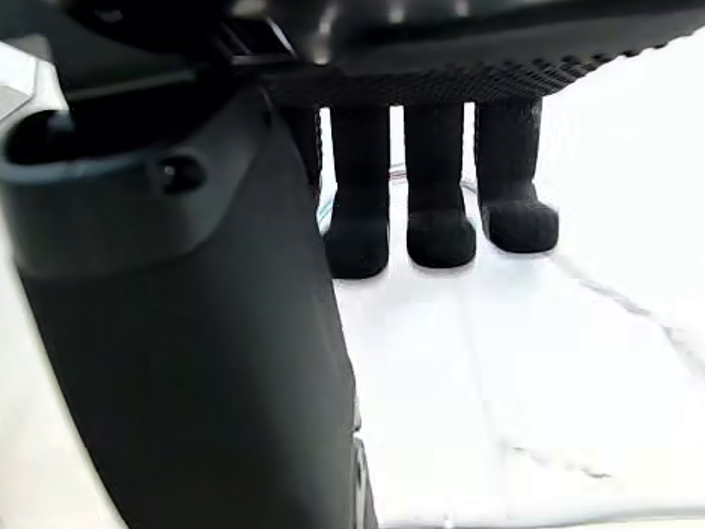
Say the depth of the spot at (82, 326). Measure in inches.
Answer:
2.0
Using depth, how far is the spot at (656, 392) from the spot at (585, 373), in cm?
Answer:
4.9
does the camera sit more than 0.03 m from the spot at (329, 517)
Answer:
yes
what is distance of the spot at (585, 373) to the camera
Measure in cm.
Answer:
34.8
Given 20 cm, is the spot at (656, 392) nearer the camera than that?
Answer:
no
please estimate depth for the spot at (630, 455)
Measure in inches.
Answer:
12.8
